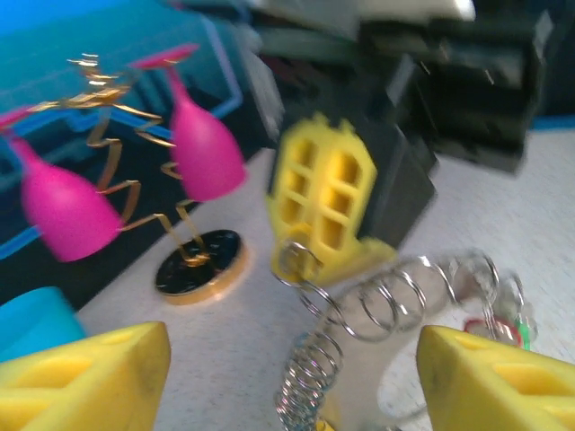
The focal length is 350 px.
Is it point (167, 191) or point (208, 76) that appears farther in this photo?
point (208, 76)

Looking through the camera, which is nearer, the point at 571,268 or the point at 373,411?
the point at 373,411

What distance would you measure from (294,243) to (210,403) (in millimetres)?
305

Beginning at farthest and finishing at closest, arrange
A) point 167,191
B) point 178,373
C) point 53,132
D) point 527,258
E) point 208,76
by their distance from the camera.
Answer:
1. point 208,76
2. point 167,191
3. point 53,132
4. point 178,373
5. point 527,258

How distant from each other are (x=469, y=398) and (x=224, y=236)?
542 millimetres

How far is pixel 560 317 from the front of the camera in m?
0.316

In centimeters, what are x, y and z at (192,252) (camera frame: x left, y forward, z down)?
(15.6, 57.6, 6.2)

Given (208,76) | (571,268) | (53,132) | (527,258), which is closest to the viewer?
(571,268)

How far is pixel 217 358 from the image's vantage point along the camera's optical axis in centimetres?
40.7

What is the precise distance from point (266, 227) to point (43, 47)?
443 mm

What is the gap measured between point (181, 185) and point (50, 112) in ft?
0.869

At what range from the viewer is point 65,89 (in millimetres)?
555

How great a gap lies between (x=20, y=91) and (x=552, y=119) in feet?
2.781

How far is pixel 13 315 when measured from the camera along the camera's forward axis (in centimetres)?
32.6

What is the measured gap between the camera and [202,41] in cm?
75.4

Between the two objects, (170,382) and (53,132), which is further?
(53,132)

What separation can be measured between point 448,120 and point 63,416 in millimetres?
136

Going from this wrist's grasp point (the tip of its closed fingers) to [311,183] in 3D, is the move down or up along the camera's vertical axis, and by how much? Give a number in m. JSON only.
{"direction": "up", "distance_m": 0.046}

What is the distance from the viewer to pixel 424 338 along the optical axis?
90mm

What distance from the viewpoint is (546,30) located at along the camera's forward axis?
0.091 m

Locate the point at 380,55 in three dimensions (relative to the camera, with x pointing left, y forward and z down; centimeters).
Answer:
(-3.0, 11.2, -5.2)

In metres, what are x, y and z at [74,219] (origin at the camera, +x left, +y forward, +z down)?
(0.248, 0.403, 0.005)

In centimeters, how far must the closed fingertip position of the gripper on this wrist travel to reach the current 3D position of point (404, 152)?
6.6

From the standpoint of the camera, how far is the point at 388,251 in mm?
130

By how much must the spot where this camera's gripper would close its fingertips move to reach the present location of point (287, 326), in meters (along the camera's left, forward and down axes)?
(0.002, 0.321, 0.098)

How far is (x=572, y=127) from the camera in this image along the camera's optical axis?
21.95 inches

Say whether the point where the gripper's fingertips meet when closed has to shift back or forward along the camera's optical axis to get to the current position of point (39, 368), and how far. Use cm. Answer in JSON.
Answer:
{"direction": "back", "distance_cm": 2.5}
